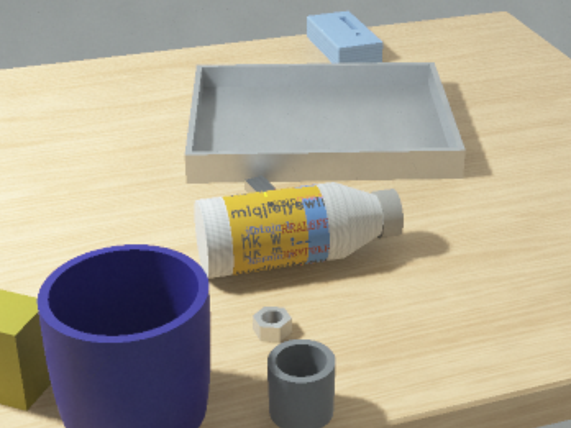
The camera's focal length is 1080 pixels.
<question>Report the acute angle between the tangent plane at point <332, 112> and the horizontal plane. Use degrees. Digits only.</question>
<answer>0</answer>
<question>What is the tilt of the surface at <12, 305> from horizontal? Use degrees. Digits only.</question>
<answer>0</answer>
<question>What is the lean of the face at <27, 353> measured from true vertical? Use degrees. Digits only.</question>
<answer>0</answer>
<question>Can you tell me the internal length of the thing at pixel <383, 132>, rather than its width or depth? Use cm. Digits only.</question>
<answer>18.7</answer>
